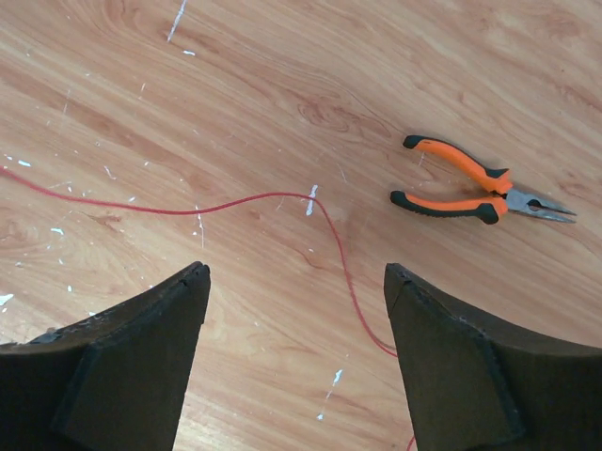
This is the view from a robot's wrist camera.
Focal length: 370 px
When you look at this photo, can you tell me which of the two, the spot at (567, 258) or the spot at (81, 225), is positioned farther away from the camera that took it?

The spot at (567, 258) is deeper.

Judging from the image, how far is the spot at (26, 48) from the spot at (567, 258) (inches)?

Just about 19.1 inches.

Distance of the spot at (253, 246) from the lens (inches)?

I'd say 11.4 inches.

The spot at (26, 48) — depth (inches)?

11.1 inches from the camera.

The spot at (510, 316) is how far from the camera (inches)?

It's roughly 12.3 inches from the lens.

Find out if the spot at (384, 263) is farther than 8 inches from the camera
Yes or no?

Yes

